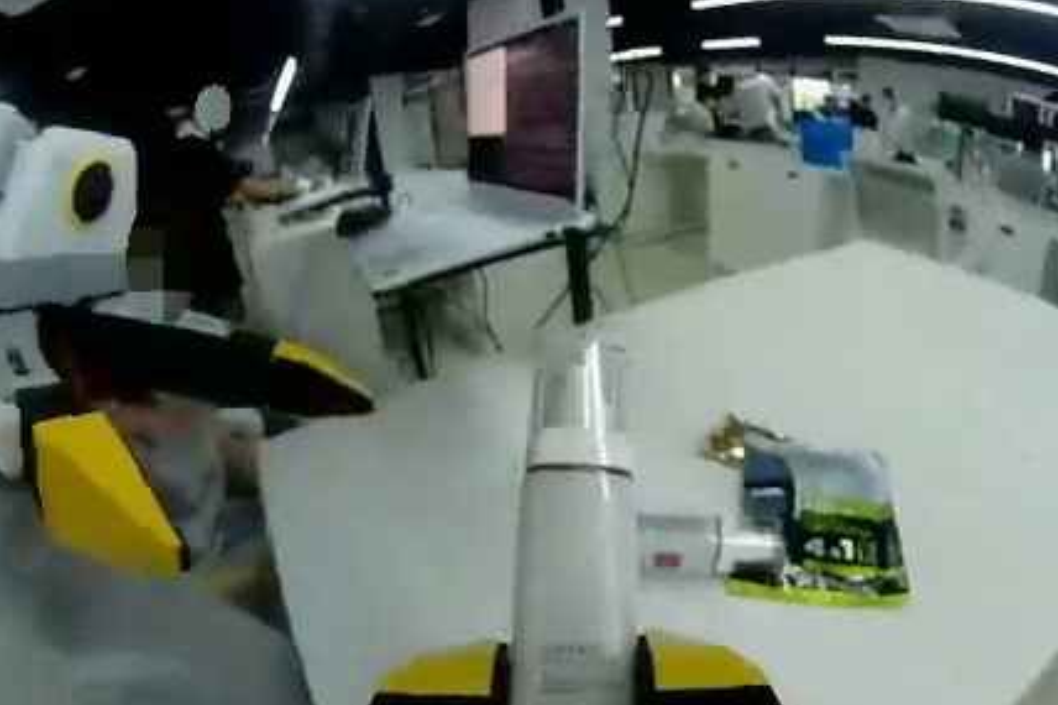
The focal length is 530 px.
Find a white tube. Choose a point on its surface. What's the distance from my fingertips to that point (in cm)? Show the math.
Where the fingertips would meet: at (621, 624), depth ~ 12.8 cm
White tube: at (572, 654), depth ~ 10.3 cm
Ahead = object depth - fingertip depth = 10.3 - 12.8 = -2.5 cm
Right of the fingertips ~ -1.3 cm
Down from the fingertips ~ -0.4 cm
Straight-line distance = sqrt(ahead**2 + right**2 + down**2) = sqrt((-2.5)**2 + (-1.3)**2 + (-0.4)**2) = 2.8 cm
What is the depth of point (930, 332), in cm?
58.0
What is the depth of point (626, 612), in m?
0.111
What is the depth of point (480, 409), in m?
0.499
